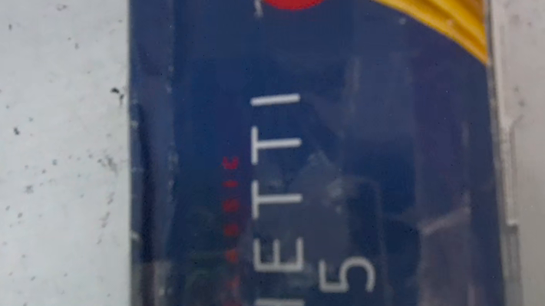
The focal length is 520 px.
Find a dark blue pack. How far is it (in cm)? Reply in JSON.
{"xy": [312, 119], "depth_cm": 8.3}
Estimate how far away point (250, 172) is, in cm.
8.3
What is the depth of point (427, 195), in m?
0.08
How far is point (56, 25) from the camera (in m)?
0.14
